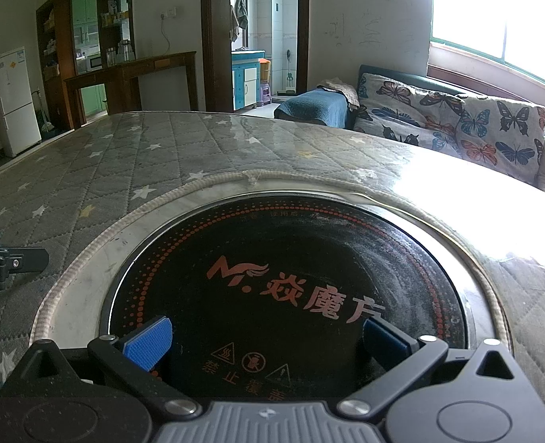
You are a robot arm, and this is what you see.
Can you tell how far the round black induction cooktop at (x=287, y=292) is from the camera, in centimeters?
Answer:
17.4
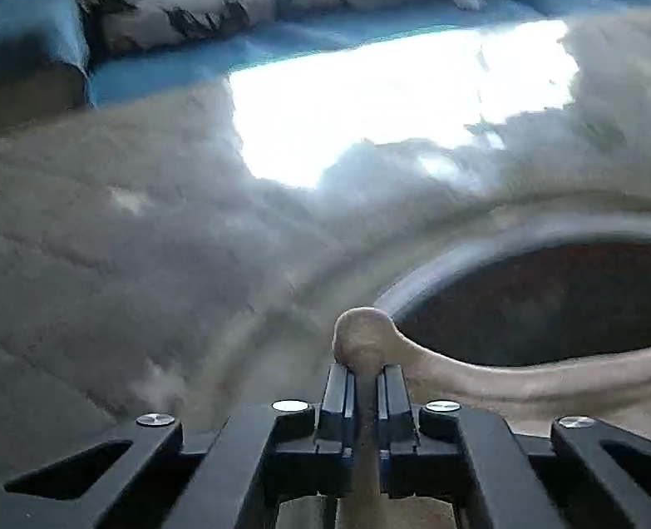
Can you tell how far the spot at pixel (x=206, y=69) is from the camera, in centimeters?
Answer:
121.9
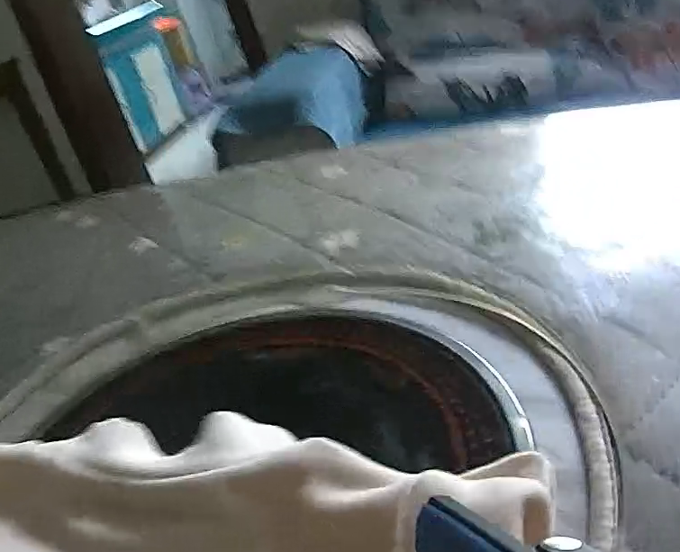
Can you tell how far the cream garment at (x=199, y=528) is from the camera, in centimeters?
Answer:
20.1
